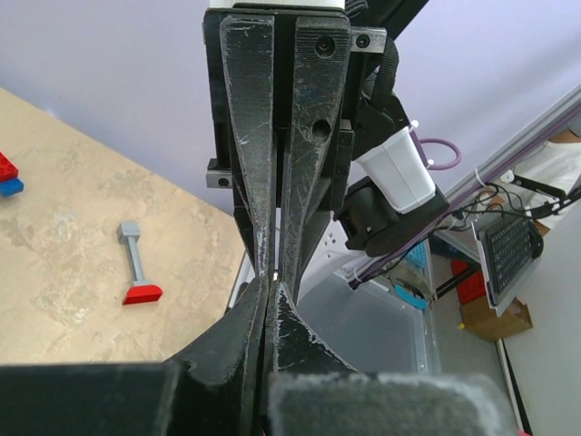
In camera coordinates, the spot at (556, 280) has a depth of two hundred fifty-six centimetres.
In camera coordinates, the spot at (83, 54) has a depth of seventy-seven centimetres.
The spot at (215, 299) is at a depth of seventy-eight centimetres.
